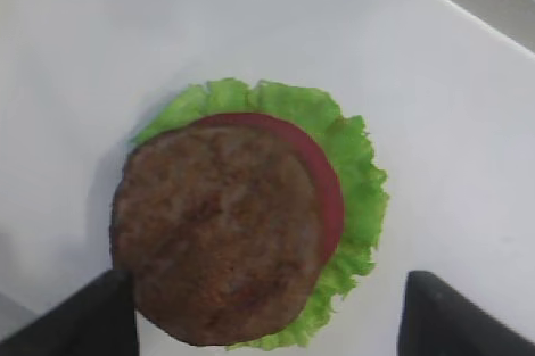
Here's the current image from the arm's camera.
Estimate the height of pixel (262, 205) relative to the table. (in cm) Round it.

About 4 cm.

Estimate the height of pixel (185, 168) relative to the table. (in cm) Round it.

About 4 cm.

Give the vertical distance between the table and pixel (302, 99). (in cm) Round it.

About 2 cm.

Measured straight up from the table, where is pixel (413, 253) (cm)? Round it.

About 0 cm.

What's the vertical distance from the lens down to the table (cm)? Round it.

About 27 cm.

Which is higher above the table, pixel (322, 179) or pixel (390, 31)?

Pixel (322, 179).

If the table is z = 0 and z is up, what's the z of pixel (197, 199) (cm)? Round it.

About 4 cm.

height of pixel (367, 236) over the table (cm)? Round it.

About 3 cm.

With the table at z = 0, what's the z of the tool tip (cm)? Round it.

About 14 cm.

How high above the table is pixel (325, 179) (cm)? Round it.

About 3 cm.

